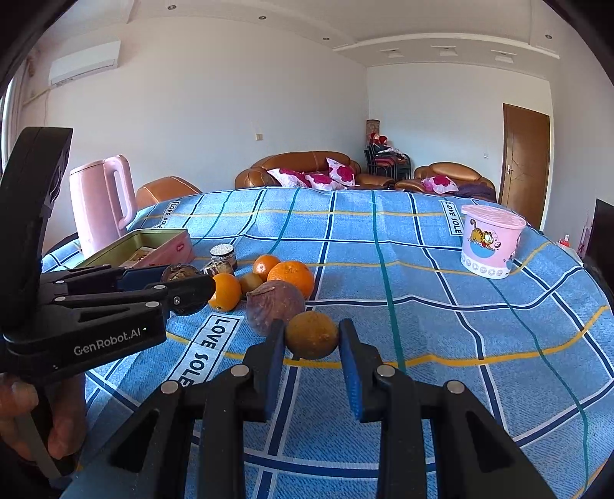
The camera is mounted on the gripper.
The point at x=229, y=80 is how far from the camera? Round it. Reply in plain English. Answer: The point at x=229, y=80 is at a depth of 198 cm.
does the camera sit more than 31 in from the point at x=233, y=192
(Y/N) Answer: N
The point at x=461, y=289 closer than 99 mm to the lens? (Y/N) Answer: N
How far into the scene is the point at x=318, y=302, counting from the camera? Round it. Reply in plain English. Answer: The estimated depth of the point at x=318, y=302 from the camera is 23 cm.
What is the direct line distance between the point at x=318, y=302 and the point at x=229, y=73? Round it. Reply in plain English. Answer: From the point at x=318, y=302 to the point at x=229, y=73 it is 298 cm.
